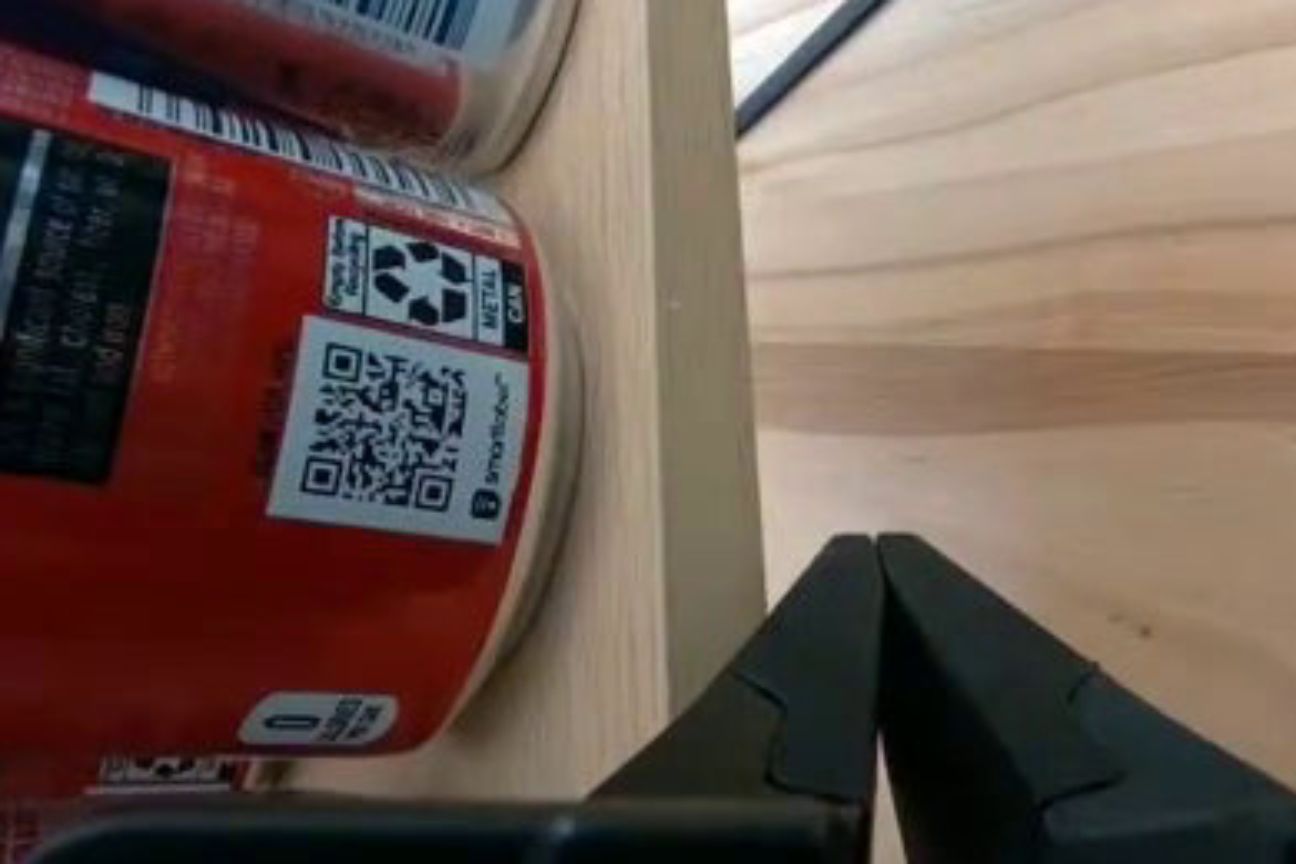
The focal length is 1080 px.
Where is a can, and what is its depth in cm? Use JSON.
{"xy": [157, 397], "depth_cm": 8.8}
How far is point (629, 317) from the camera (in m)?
0.109
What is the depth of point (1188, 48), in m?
0.240
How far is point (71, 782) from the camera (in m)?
0.102
